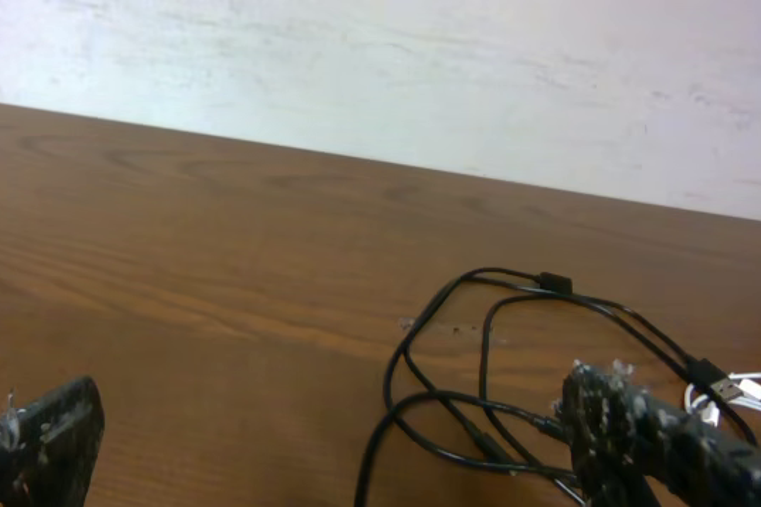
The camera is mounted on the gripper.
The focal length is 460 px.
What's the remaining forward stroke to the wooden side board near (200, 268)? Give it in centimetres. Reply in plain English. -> Something like 26.4 cm.
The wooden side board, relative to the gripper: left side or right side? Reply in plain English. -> Easy: left.
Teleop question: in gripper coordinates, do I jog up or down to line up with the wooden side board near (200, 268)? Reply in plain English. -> Move the gripper down.
